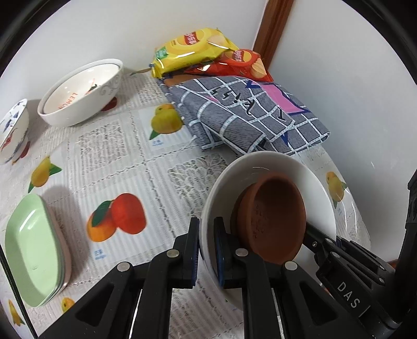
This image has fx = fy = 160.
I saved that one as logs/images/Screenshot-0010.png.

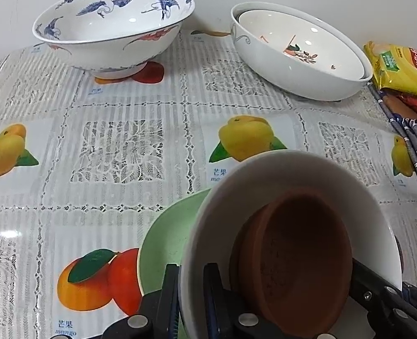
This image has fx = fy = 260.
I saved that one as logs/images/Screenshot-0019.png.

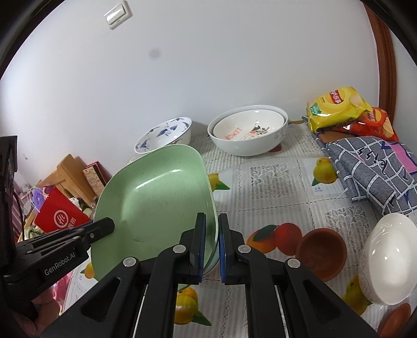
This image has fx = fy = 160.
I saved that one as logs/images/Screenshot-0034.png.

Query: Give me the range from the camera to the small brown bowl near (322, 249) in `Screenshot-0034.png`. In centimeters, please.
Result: 15.8
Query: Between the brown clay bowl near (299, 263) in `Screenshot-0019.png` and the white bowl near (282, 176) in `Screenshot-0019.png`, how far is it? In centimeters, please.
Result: 4.7
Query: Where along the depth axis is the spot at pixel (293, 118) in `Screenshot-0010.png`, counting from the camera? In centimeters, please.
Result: 26.0
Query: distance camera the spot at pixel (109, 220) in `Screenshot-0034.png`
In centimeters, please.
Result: 14.2
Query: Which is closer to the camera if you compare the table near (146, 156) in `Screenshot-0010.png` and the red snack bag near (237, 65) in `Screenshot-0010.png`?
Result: table
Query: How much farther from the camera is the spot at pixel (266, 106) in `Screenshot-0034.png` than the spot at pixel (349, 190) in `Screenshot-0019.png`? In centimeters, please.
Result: 26.6
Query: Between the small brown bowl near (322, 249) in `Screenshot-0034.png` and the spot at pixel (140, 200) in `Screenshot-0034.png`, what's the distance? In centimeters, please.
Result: 23.3
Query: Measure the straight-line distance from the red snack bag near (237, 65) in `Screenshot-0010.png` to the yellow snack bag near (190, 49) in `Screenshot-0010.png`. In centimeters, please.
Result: 10.9
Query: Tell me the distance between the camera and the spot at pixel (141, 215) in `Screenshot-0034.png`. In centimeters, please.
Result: 15.4
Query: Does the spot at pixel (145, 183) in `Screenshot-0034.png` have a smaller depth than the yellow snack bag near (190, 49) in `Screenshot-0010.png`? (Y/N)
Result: Y
